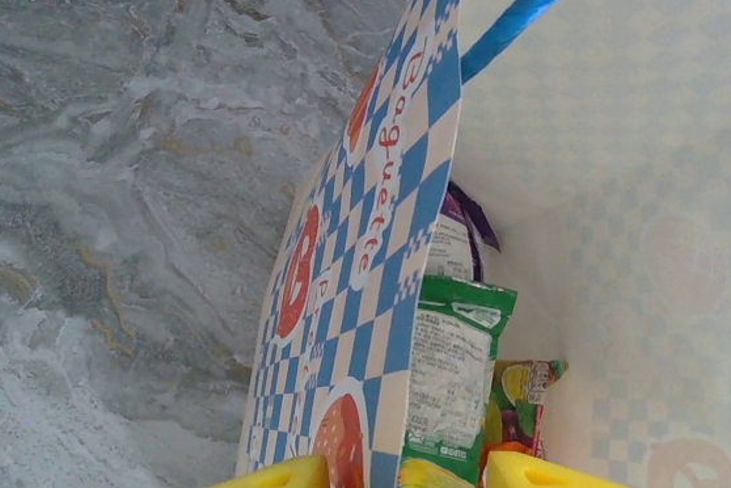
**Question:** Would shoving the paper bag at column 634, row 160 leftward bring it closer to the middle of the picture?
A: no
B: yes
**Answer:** B

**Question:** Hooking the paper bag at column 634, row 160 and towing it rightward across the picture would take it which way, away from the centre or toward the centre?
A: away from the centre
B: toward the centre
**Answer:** A

